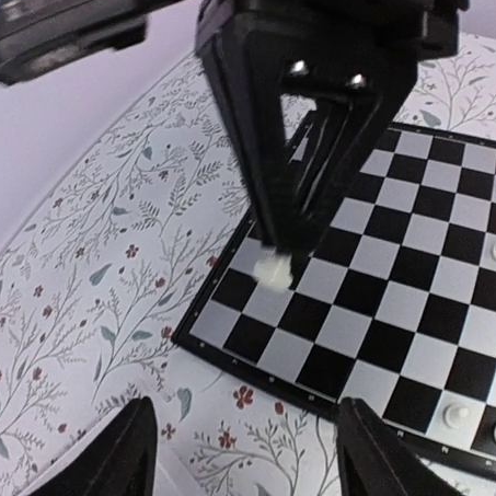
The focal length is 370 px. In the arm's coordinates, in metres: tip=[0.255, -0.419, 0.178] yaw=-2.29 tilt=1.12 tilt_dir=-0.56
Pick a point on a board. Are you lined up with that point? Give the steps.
Board: pixel (400, 318)
Where the gripper would land if lowered vertically: (323, 445)
Gap right in the image ≈ 0.063 m
Gap up in the image ≈ 0.079 m
Image right, in the arm's axes = (cos(yaw), sin(yaw)) = (cos(-2.29), sin(-2.29)) = (-0.659, -0.752)
Image up, in the arm's axes = (-sin(yaw), cos(yaw)) = (0.752, -0.659)
Move = gap right × image right + gap up × image up = 0.063 × (-0.659, -0.752) + 0.079 × (0.752, -0.659) = (0.018, -0.099) m
Goal = tip + move = (0.255, -0.419) + (0.018, -0.099) = (0.273, -0.518) m
Length of the move = √(0.018² + (-0.099)²) = 0.101 m
Lined up (within 0.02 m)? 0.101 ≥ 0.02, so no
